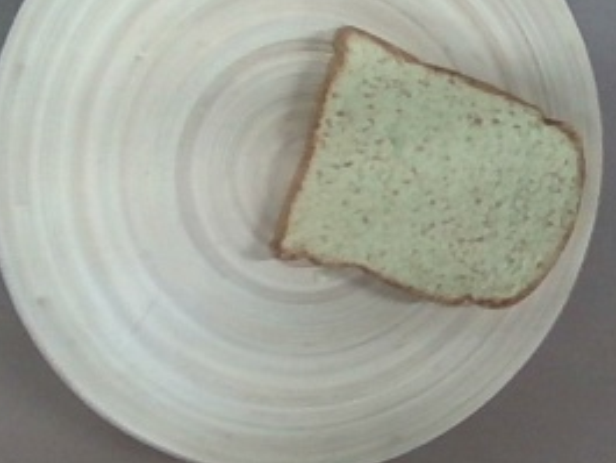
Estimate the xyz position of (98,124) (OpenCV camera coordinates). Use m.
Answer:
(-0.095, -0.048, 0.430)

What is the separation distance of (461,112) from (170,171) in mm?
145

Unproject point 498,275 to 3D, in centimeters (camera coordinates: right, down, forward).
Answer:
(9.9, 2.3, 46.5)

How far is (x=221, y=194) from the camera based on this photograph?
1.510ft

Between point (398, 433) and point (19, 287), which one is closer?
point (19, 287)

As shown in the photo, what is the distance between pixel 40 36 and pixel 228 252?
13.3 centimetres

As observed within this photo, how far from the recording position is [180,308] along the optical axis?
458 mm

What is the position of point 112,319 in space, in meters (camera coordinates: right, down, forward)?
(-0.094, 0.044, 0.444)

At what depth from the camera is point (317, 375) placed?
0.477 metres

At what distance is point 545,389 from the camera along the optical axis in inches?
21.09

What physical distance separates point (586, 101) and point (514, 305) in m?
0.114

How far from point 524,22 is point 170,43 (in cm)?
17.4

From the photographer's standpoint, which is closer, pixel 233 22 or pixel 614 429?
pixel 233 22

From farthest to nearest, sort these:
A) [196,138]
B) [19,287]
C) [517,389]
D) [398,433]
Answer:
[517,389], [398,433], [196,138], [19,287]

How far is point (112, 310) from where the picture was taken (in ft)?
1.457

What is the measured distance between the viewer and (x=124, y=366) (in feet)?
1.466

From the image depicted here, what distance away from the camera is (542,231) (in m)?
0.462

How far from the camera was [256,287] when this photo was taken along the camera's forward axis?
470 mm

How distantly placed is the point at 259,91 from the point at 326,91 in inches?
1.35

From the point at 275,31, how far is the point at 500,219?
5.72 inches

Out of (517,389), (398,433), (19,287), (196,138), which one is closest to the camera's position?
(19,287)

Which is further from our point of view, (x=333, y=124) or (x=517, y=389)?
(x=517, y=389)

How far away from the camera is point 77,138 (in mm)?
427
